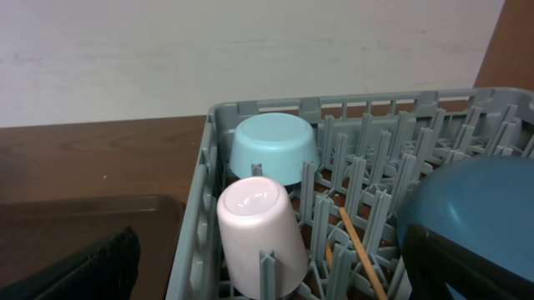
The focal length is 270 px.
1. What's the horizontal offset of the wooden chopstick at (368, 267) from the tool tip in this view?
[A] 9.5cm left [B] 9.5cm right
B
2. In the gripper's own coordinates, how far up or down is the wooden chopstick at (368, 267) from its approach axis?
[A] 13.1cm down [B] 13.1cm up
A
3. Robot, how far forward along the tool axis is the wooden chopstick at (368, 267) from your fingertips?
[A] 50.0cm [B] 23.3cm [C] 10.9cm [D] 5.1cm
C
